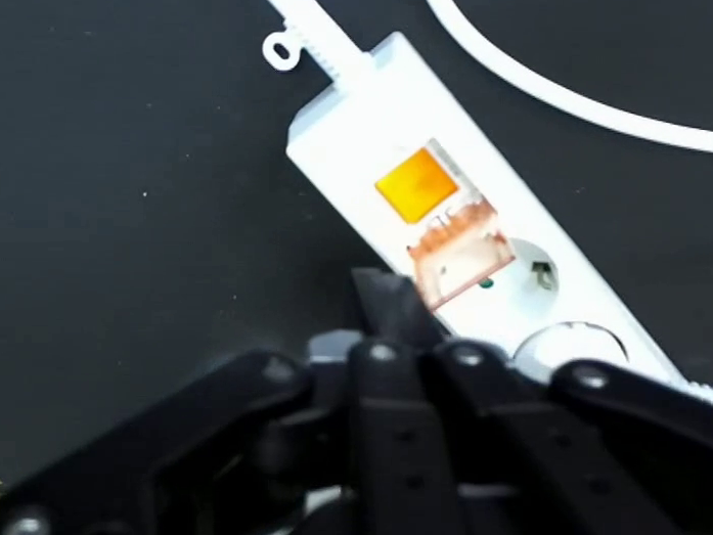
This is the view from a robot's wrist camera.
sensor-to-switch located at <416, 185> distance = 25 cm
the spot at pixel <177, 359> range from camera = 33 cm
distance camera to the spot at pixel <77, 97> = 27 cm
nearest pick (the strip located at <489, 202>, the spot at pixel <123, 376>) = The strip located at <489, 202>
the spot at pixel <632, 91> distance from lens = 27 cm
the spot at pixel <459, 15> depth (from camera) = 26 cm
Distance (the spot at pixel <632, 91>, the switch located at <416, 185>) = 8 cm
